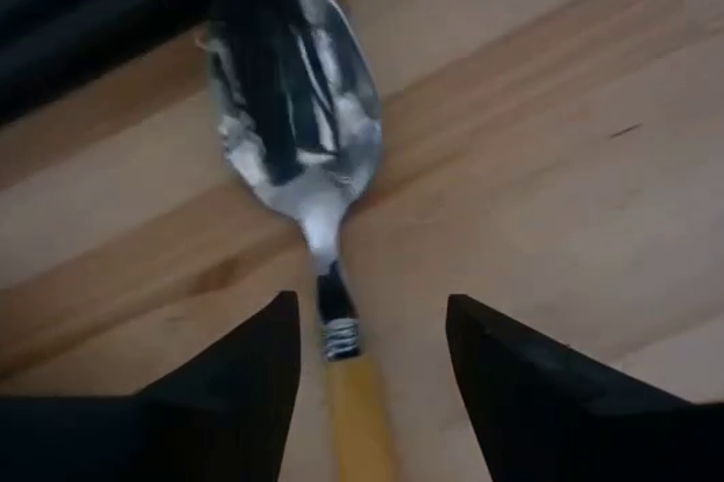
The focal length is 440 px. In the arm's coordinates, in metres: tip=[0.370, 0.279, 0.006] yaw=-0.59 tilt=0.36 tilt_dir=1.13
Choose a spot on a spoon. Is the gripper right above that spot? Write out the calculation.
Spoon: pixel (310, 154)
Going straight down, the gripper lands at: (382, 318)
Gap right in the picture ~ -0.017 m
Gap up in the picture ~ 0.039 m
Picture right, in the arm's axes = (cos(yaw), sin(yaw)) = (cos(-0.59), sin(-0.59)) = (0.831, -0.556)
Picture up, in the arm's axes = (-sin(yaw), cos(yaw)) = (0.556, 0.831)
Move = gap right * picture right + gap up * picture up = -0.017 * (0.831, -0.556) + 0.039 * (0.556, 0.831) = (0.008, 0.042) m
Target = tip + move = (0.370, 0.279) + (0.008, 0.042) = (0.378, 0.321) m
Length of the move = sqrt(0.008**2 + 0.042**2) = 0.043 m
Lined up (within 0.02 m)? 0.043 >= 0.02, so no
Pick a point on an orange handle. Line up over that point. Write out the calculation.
Orange handle: pixel (359, 414)
Going straight down, the gripper lands at: (382, 318)
Gap right in the picture ~ -0.006 m
Gap up in the picture ~ -0.023 m
Picture right, in the arm's axes = (cos(yaw), sin(yaw)) = (cos(-0.59), sin(-0.59)) = (0.831, -0.556)
Picture up, in the arm's axes = (-sin(yaw), cos(yaw)) = (0.556, 0.831)
Move = gap right * picture right + gap up * picture up = -0.006 * (0.831, -0.556) + (-0.023) * (0.556, 0.831) = (-0.018, -0.016) m
Target = tip + move = (0.370, 0.279) + (-0.018, -0.016) = (0.352, 0.263) m
Length of the move = sqrt((-0.018)**2 + (-0.016)**2) = 0.024 m
Already lined up (within 0.02 m)? 0.024 >= 0.02, so no
